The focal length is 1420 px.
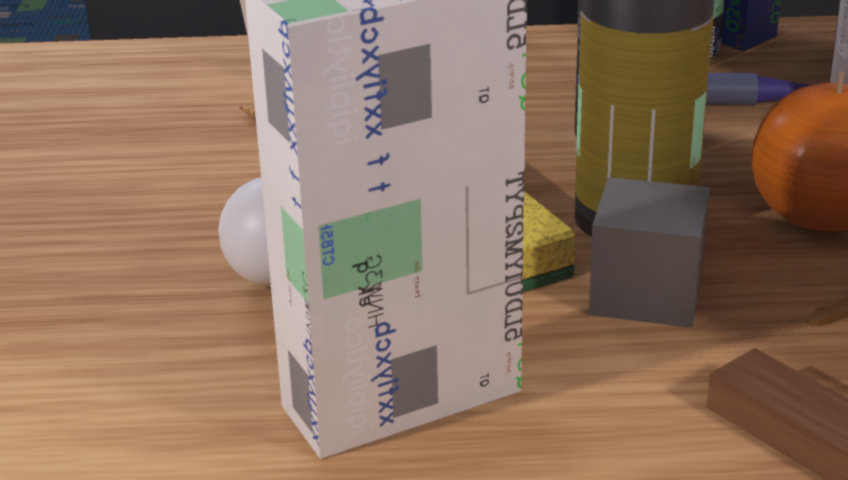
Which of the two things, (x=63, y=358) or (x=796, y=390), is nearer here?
(x=796, y=390)

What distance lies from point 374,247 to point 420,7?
0.09m

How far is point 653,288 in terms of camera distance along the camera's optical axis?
613 millimetres

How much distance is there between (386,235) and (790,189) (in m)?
0.24

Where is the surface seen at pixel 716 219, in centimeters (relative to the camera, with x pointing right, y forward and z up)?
(14.4, 70.0, 1.0)

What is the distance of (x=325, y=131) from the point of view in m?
0.48

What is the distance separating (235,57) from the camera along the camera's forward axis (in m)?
0.89

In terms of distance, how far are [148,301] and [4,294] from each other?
0.224 feet

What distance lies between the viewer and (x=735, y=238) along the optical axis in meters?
0.68

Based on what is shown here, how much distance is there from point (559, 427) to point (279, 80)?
18.2cm

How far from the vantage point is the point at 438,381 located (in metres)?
0.56

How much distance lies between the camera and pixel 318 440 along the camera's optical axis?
54.1 centimetres

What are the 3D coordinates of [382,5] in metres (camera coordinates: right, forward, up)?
(-0.014, 0.470, 0.077)

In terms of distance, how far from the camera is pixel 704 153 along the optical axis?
2.499ft

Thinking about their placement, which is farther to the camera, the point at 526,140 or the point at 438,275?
the point at 526,140

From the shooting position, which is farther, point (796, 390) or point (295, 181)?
point (796, 390)

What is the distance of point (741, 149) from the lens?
765mm
